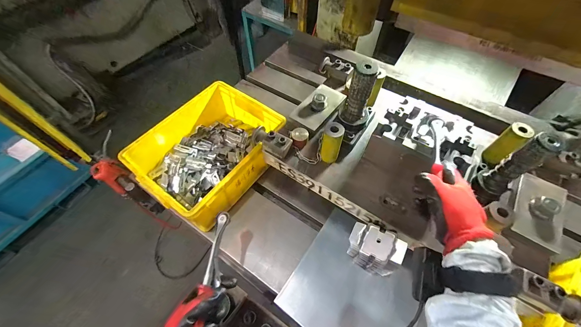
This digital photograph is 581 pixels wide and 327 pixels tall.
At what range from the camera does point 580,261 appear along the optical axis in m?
0.473

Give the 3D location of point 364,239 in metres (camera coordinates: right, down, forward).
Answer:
(0.133, 0.136, 0.442)

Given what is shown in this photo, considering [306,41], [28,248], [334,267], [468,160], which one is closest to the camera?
[468,160]

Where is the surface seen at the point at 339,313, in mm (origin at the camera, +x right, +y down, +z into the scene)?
(106, 321, 531)

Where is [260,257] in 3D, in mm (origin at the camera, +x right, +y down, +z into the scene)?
(-72, 226, 592)

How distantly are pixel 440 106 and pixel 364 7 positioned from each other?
2.193 feet

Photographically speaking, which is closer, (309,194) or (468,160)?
(468,160)

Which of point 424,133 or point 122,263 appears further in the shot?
point 122,263

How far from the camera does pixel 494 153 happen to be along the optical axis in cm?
54.3

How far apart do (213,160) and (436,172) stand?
1.745 ft

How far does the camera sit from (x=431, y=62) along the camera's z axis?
109.5cm

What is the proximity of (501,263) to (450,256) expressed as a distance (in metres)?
0.051

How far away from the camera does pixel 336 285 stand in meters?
0.562

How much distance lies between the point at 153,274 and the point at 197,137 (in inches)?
53.23

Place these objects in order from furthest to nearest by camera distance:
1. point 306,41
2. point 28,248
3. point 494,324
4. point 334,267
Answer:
point 28,248 → point 306,41 → point 334,267 → point 494,324

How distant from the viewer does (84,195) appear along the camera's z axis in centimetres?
178.2

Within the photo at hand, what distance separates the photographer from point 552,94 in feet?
2.944

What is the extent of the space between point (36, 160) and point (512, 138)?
2175 mm

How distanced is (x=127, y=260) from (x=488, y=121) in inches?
78.97

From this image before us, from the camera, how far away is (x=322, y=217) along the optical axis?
25.61 inches

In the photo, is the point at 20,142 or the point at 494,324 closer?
the point at 494,324

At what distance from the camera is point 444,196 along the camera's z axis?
1.048ft

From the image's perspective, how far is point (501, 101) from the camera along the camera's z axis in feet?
3.227
